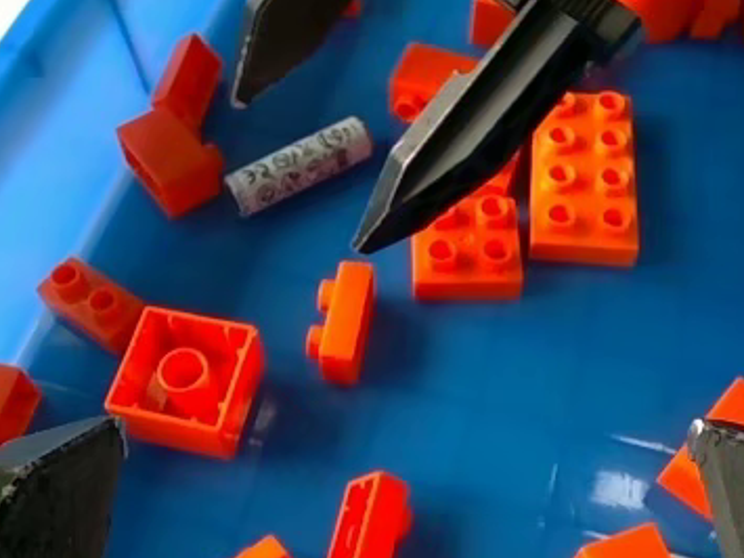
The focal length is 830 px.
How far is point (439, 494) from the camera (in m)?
0.21
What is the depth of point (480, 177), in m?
0.20
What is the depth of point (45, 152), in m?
0.22
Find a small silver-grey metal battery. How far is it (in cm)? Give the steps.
Pixel: (338, 147)
Edges: (236, 196), (368, 133)
Span in the image = √((368 - 236)² + (196 - 133)²) = 146 px
Physical span ≈ 4.4 cm
Distance from the camera = focal length · physical span / span in the image = 830 · 4.4 / 146 = 25.0 cm
